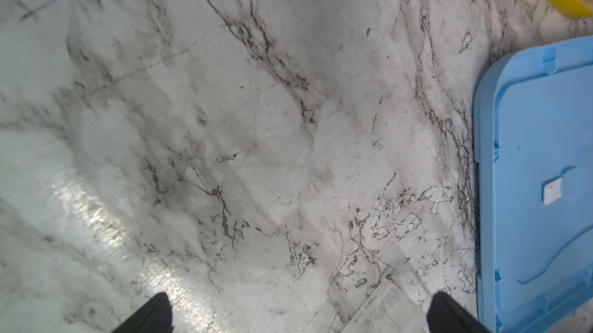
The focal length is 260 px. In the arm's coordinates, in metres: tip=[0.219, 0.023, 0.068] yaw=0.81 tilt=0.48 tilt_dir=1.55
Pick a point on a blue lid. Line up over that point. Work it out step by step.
Blue lid: pixel (569, 105)
Spot straight below the gripper: (256, 235)
Gap right in the picture ≈ 0.286 m
Gap up in the picture ≈ 0.074 m
Picture right, in the arm's axes = (cos(yaw), sin(yaw)) = (cos(0.81), sin(0.81)) = (0.689, 0.724)
Picture up, in the arm's axes = (-sin(yaw), cos(yaw)) = (-0.724, 0.689)
Move = gap right × picture right + gap up × picture up = 0.286 × (0.689, 0.724) + 0.074 × (-0.724, 0.689) = (0.143, 0.258) m
Target = tip + move = (0.219, 0.023) + (0.143, 0.258) = (0.362, 0.281) m
Length of the move = √(0.143² + 0.258²) = 0.295 m
Already lined up (within 0.02 m)? 0.295 ≥ 0.02, so no
